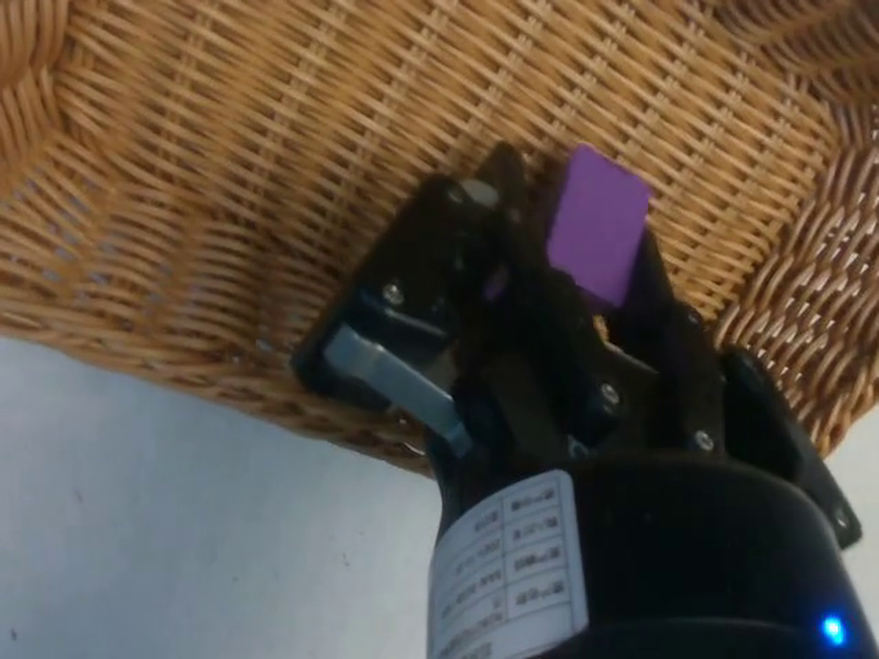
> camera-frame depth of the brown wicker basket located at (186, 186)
24.6 cm
